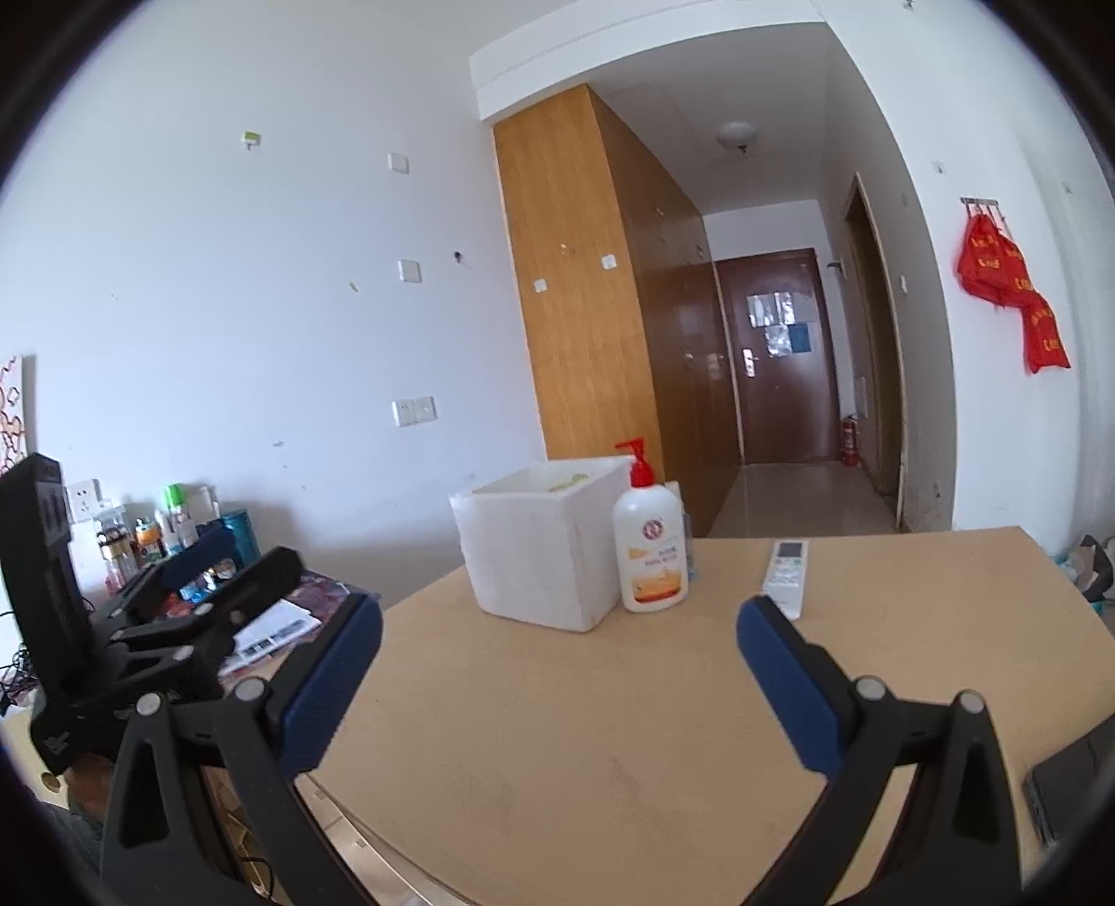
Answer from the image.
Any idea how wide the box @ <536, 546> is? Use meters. 0.187 m.
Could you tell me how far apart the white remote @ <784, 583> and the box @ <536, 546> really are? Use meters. 0.281 m.
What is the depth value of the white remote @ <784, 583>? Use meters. 0.420 m.
